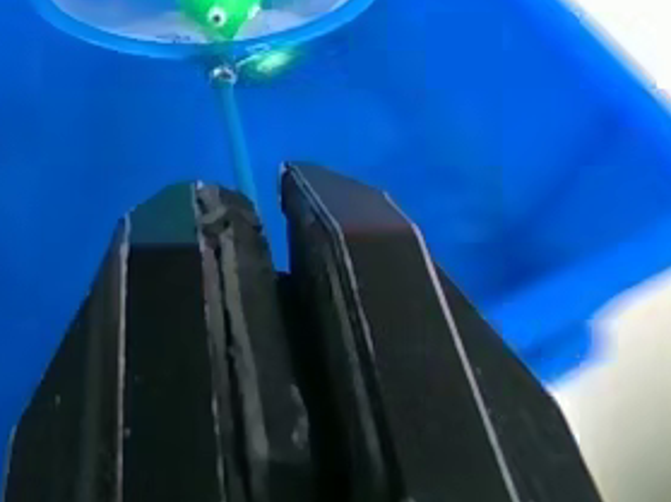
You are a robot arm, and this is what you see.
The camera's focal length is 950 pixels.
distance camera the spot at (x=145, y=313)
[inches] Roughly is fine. 3 in
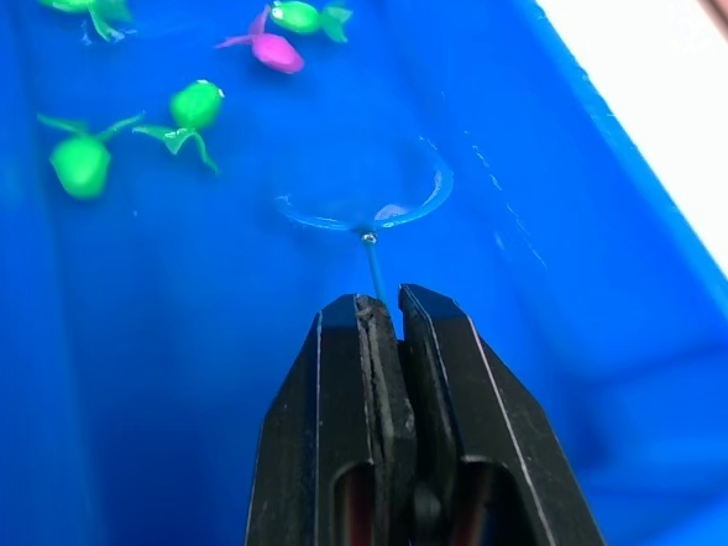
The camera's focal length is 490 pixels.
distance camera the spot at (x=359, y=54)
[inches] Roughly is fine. 8 in
